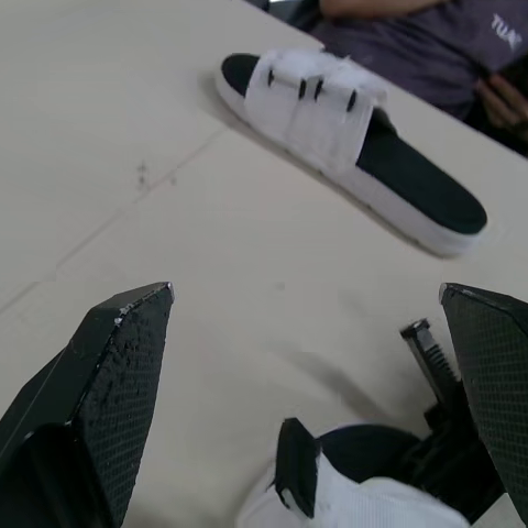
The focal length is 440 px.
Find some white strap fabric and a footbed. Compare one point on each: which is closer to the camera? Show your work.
White strap fabric: at (312, 101), depth ≈ 33.4 cm
Footbed: at (388, 158), depth ≈ 36.9 cm
Depths: 33.4 < 36.9
Closer: white strap fabric
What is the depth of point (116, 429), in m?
0.069
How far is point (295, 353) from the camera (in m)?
0.244
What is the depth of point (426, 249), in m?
0.351
